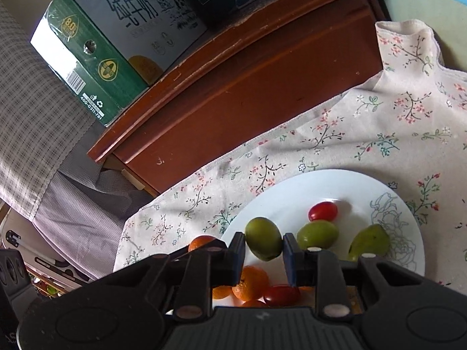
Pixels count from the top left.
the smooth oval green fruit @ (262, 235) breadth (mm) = 20
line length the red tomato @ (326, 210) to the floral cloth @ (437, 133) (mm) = 144
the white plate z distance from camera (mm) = 205
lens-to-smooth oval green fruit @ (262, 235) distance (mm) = 136
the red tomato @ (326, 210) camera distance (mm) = 211
